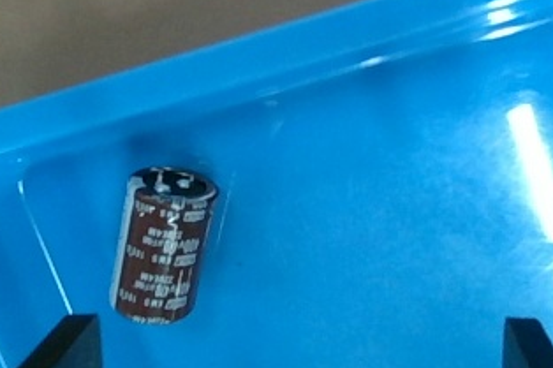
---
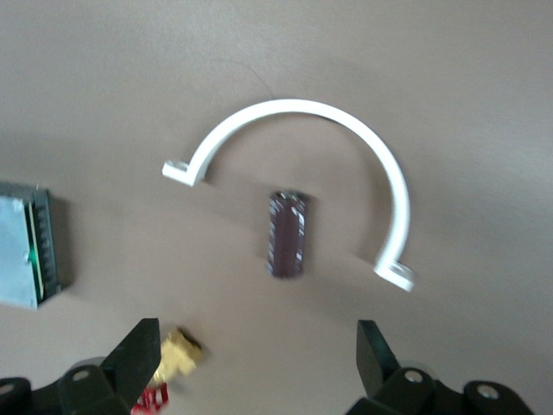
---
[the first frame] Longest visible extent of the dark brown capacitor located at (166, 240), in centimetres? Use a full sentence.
A ruler laid along the dark brown capacitor located at (166, 240) would read about 5.2 centimetres.
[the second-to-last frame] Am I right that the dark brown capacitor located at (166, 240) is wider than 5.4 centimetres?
nope
